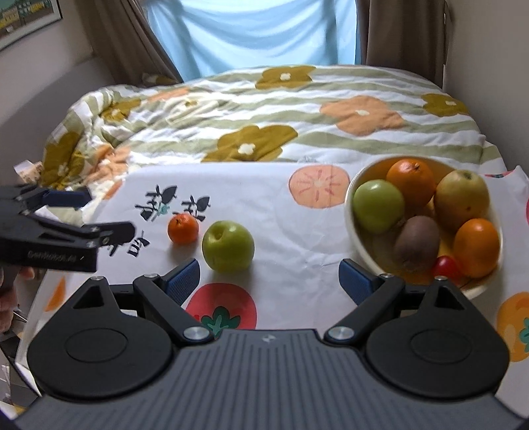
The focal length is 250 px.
If a laser dot intended for the green apple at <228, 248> fell on the kiwi, would the dot be off to the right or left of where it should be?
A: right B: left
Answer: A
Would it be a mistake to describe the kiwi as being to the left of the green apple in this photo?
A: no B: yes
Answer: B
As a diptych made by cutting this image in two, which panel omits the part of the bowl at <364, 240>, right or left?
A: left B: right
Answer: A
A hand reaching in from which edge of the photo is more likely to knock the tangerine at <410, 175>, left or right?
A: right B: left
Answer: A
